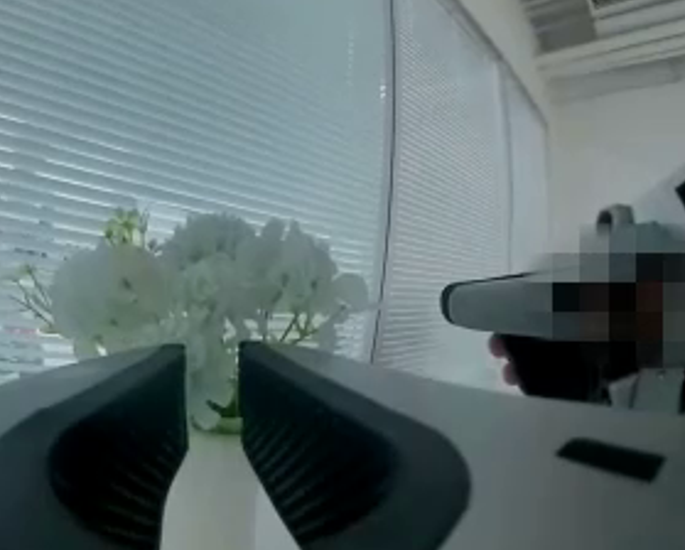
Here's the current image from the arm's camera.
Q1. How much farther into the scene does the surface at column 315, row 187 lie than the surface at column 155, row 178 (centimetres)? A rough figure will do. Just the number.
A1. 28

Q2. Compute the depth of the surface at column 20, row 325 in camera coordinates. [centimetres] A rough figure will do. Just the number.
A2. 39

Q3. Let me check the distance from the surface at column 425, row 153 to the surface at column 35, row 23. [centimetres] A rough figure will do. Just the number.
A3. 109

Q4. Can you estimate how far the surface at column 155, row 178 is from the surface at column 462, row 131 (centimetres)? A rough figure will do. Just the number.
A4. 123

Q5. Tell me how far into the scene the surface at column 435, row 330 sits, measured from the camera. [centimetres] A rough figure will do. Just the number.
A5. 129

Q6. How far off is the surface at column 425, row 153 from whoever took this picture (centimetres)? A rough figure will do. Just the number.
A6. 116

